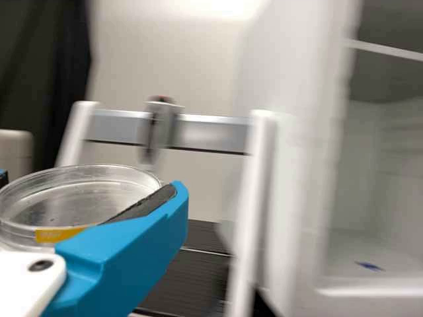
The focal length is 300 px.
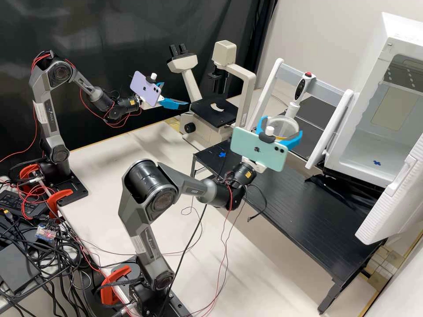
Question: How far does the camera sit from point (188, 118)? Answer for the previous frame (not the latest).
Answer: 410 millimeters

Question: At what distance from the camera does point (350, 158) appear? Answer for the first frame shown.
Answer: 584 millimeters

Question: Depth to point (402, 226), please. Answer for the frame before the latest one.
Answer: 503 millimeters

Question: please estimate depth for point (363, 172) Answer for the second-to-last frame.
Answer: 584 millimeters

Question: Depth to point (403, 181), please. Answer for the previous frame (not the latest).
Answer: 517 millimeters

